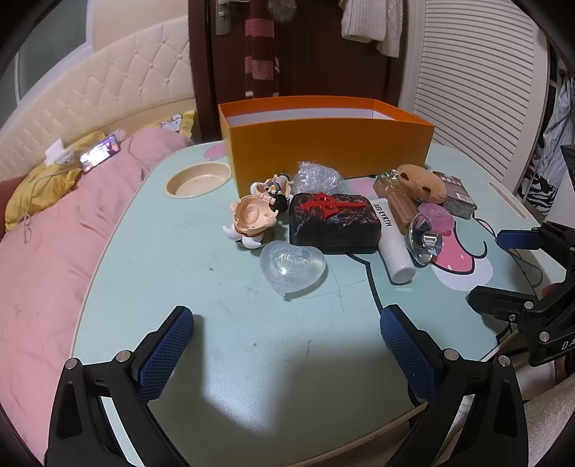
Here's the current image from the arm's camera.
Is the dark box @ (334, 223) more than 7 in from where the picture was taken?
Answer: no
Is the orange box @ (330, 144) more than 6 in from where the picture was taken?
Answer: yes
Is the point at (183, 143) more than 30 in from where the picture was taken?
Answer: no
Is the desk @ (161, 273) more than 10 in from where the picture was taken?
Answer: no
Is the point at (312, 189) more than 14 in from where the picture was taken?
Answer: no
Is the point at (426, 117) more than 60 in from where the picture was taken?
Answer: no
